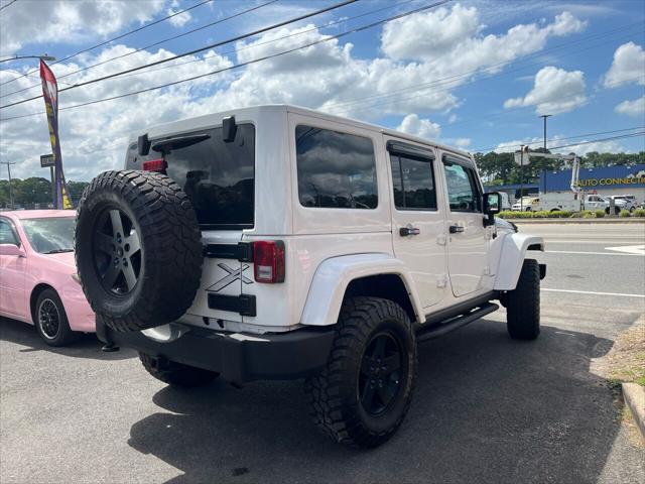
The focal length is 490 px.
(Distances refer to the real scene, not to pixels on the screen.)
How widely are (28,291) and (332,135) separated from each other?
4.50m

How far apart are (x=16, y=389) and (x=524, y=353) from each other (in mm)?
4819

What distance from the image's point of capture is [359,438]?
2.99 meters

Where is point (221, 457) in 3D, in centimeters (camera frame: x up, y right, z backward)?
(-136, -64, -312)

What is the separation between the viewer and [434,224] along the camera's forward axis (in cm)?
407

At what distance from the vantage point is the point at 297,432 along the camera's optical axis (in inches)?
135

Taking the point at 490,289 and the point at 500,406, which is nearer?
the point at 500,406

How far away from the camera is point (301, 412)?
3740 millimetres

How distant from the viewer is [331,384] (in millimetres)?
2867

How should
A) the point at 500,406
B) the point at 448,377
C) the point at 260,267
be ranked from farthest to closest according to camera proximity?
the point at 448,377
the point at 500,406
the point at 260,267

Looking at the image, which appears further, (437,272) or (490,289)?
(490,289)

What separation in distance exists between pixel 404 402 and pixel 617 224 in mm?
24712

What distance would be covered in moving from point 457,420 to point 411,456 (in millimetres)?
629

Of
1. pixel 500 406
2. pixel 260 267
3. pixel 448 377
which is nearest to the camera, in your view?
pixel 260 267

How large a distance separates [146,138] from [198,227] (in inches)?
45.9

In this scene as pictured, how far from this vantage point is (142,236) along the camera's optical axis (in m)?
2.72

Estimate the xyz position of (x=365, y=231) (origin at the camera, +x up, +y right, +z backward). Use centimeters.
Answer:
(7, 29, -331)

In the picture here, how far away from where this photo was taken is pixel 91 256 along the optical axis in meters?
3.19

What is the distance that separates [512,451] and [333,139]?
227cm

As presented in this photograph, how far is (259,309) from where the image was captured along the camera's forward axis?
2820 millimetres

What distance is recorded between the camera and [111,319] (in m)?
2.97

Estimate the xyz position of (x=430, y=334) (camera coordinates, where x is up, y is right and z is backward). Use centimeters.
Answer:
(-73, 85, -390)

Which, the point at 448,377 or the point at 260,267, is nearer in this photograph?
the point at 260,267
